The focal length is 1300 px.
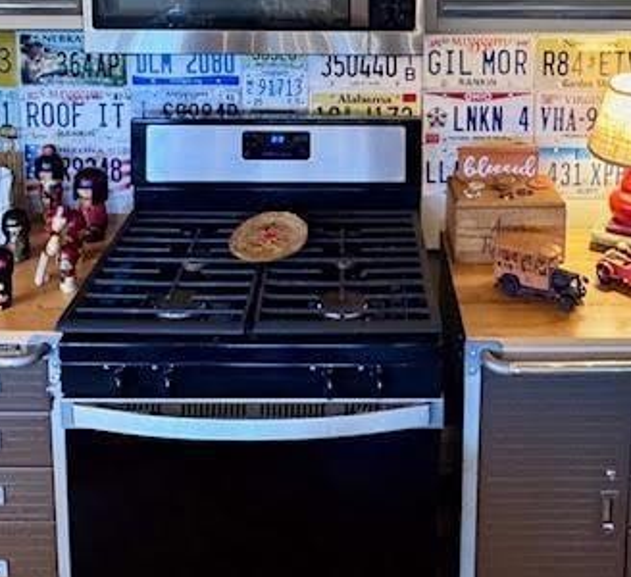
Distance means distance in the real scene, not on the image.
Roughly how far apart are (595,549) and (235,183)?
114 centimetres

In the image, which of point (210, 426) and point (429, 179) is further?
point (429, 179)

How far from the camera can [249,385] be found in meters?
2.38

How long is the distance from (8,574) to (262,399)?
69 cm

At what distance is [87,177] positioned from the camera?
9.75ft

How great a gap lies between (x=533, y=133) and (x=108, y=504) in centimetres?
135

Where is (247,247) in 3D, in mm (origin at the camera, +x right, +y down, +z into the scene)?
(-146, -89, 2783)

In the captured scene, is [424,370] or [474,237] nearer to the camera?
[424,370]

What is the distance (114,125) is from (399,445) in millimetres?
1131

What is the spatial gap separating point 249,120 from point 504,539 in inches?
43.7

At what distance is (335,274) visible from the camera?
2673mm

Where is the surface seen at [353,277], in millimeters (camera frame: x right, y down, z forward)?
(76, -22, 2652)

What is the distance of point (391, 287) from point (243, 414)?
42 cm

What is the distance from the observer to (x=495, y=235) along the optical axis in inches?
112

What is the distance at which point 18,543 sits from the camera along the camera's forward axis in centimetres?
262

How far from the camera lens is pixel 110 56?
9.95 ft

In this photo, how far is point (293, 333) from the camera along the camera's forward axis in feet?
7.79

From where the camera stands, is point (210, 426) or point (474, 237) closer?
point (210, 426)

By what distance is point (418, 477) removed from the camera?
2437 millimetres

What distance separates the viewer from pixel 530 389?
2529 millimetres

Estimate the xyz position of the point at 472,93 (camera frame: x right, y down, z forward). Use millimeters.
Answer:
(369, -460, 3062)
